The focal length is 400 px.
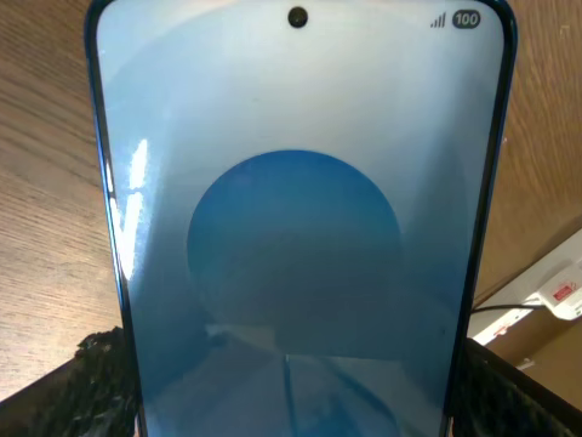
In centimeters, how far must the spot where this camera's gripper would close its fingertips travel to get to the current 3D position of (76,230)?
13.5

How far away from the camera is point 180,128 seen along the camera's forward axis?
0.07 meters

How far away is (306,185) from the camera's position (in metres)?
0.08

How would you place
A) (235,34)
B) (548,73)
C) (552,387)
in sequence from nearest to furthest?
(235,34) → (548,73) → (552,387)

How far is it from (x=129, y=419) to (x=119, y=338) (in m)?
0.02

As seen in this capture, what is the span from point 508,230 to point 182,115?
350mm

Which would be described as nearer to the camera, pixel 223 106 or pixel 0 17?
pixel 223 106

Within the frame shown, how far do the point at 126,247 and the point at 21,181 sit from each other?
0.11 meters

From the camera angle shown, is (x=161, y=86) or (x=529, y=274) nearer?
(x=161, y=86)

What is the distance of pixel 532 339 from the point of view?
0.64m

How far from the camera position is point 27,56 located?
132 millimetres

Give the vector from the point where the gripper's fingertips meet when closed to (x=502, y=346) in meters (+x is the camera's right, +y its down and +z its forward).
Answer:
(0.324, 0.163, 0.498)

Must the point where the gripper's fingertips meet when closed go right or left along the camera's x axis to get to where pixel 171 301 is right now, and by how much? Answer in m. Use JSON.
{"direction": "left", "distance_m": 0.027}

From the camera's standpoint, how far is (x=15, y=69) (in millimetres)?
134

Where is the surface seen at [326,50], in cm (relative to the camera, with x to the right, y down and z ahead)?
(0.6, -3.0, 6.9)

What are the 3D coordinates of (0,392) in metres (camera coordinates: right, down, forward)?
(-0.171, 0.103, 0.234)

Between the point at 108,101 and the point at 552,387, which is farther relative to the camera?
the point at 552,387

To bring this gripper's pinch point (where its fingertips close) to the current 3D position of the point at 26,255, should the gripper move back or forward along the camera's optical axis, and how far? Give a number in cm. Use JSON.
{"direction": "forward", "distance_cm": 8.6}

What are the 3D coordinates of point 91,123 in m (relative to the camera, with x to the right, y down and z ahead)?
(-0.078, -0.037, 0.154)

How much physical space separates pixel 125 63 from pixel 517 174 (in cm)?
30.0

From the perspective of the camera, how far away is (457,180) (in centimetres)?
7.4

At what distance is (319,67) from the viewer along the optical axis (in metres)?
0.07

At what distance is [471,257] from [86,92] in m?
0.14

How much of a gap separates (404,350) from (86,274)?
6.79 inches

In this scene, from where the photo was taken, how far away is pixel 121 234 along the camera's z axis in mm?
81

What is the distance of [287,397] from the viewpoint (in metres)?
0.09

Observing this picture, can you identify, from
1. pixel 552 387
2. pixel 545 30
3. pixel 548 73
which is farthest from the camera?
pixel 552 387
